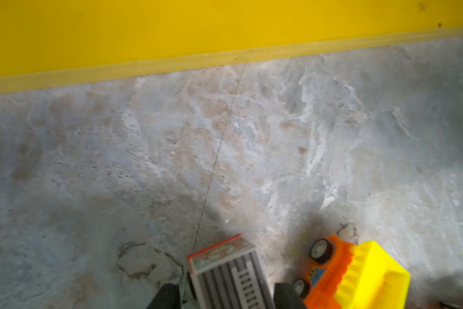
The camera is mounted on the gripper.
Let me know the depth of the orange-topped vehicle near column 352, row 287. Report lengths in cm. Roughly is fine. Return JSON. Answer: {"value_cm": 9}
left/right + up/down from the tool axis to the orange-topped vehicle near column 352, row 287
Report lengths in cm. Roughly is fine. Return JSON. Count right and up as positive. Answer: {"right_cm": 5, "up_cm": 1}
